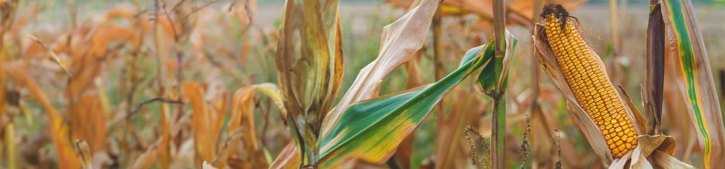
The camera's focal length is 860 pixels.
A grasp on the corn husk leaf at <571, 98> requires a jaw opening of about 0.05 m.
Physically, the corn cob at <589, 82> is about 0.18 m in length.
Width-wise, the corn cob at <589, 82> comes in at 0.04 m.
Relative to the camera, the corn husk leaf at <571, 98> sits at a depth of 0.97 m.
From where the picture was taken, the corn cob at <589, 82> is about 0.94 m away.
